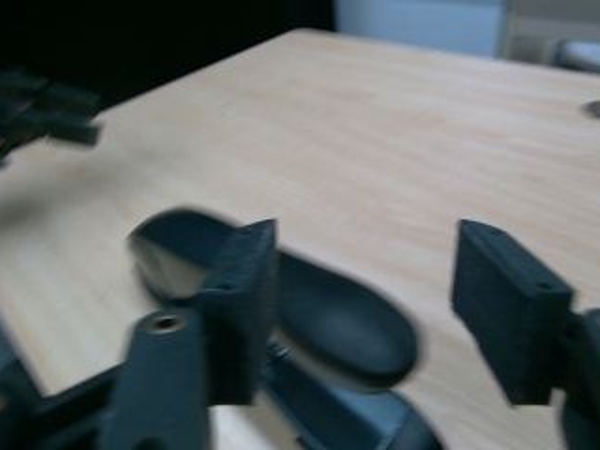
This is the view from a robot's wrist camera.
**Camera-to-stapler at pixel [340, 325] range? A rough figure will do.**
14 centimeters

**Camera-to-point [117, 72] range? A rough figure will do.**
119 centimeters

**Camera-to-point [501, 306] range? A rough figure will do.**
8 centimeters

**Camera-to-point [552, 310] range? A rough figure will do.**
7 centimeters

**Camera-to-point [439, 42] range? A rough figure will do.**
150 centimeters

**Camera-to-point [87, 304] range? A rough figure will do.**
31 centimeters

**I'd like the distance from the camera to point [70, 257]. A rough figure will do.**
36 centimeters

